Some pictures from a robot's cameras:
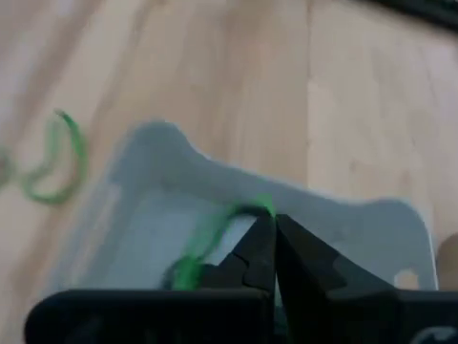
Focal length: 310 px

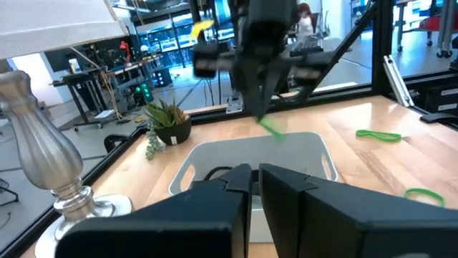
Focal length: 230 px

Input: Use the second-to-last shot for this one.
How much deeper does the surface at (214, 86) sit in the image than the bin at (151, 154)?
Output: The surface at (214, 86) sits 4.1 inches further back.
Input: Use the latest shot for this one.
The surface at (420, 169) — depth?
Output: 13.4 inches from the camera.
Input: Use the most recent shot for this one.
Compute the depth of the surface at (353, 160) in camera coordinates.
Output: About 15.5 inches.
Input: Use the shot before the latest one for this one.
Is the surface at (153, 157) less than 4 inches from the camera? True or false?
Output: False
